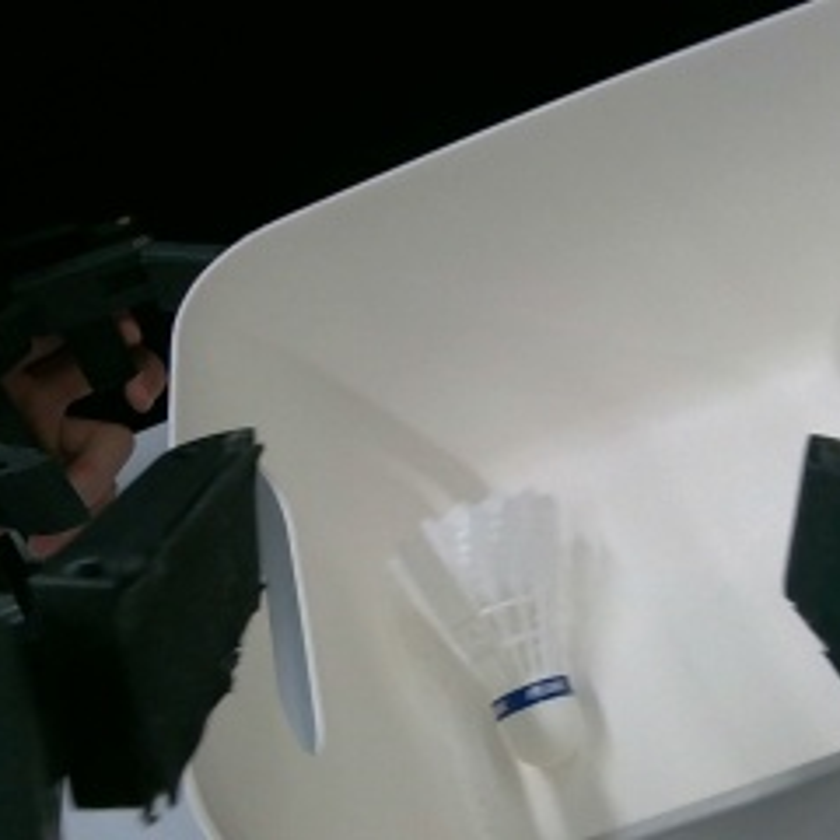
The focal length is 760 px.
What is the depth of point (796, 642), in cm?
25.0
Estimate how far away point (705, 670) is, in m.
0.254
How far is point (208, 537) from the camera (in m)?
0.082
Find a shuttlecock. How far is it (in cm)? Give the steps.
Location: (481, 575)
Edge pixels: (471, 505), (499, 730)
Span in pixels = √((499 - 471)² + (730 - 505)²) = 227 px
Actual span ≈ 8.4 cm
Depth = focal length × actual span / span in pixels = 760 × 8.4 / 227 = 28.1 cm
